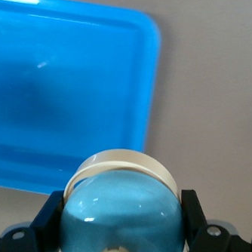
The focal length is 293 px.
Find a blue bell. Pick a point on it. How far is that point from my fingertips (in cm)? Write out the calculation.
Where the fingertips would meet: at (123, 202), depth ~ 16.4 cm
Blue bell: at (120, 219), depth ~ 11.8 cm
Forward = object depth - fingertip depth = 11.8 - 16.4 = -4.6 cm
Right of the fingertips ~ 0.2 cm
Down from the fingertips ~ -1.0 cm
Total distance = sqrt(forward**2 + right**2 + down**2) = sqrt((-4.6)**2 + 0.2**2 + (-1.0)**2) = 4.7 cm
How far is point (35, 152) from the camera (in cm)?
42.5
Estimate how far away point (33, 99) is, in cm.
40.3
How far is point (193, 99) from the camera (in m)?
0.391
